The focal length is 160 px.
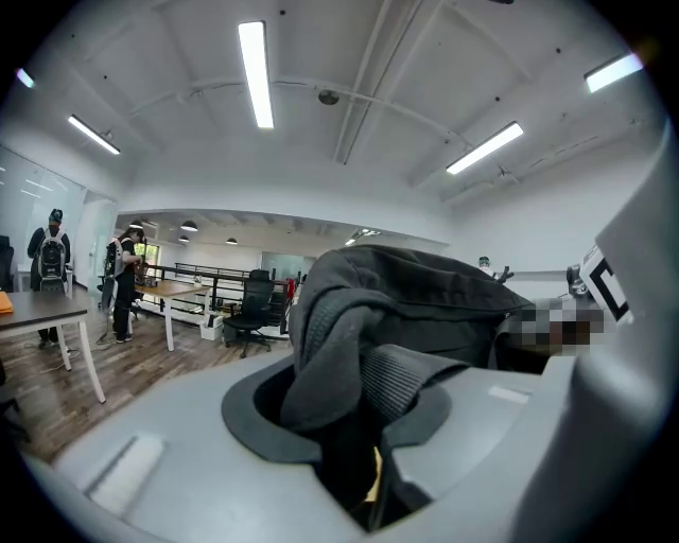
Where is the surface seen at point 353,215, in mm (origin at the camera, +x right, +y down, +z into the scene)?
(357, -1010, 2972)

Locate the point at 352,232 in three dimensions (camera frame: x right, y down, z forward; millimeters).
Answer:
(602, -1223, 5398)

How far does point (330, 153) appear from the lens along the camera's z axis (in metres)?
2.91

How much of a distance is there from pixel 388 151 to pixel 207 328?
4.42 metres

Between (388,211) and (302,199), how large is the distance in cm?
174.5

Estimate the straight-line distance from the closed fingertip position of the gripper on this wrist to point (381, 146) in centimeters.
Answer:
345.7

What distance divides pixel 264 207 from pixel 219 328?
221.9 cm

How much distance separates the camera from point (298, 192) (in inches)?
109.91

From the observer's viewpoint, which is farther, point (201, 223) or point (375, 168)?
point (201, 223)

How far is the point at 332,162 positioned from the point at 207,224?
4623mm

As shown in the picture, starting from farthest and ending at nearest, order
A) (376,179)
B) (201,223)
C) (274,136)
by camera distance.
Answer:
(201,223), (376,179), (274,136)

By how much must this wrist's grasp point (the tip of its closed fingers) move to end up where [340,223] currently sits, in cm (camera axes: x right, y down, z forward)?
(8.3, -90.6, 284.1)

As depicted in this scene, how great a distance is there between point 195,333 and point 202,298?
0.91 metres

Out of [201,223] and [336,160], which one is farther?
[201,223]

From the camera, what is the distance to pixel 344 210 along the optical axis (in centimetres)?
294.2

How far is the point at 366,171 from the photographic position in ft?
10.11

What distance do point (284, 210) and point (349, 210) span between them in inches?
47.60

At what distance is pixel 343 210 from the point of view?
2939mm

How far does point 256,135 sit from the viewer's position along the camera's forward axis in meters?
2.41

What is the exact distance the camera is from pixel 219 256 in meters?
4.69

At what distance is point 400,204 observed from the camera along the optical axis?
3199mm

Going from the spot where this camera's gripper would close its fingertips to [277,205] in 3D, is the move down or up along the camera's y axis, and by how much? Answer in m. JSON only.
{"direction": "up", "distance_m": 1.201}

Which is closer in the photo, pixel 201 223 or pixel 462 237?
pixel 462 237

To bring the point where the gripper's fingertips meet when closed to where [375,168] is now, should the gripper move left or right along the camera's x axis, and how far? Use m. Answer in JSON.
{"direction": "right", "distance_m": 0.865}

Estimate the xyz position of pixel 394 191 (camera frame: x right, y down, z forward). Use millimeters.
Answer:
(1290, -1687, 3191)

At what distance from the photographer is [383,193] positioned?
313.3 cm

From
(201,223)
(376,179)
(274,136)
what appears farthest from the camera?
(201,223)
